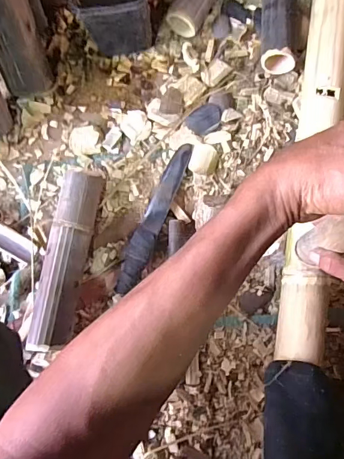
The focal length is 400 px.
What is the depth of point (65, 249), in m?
0.568
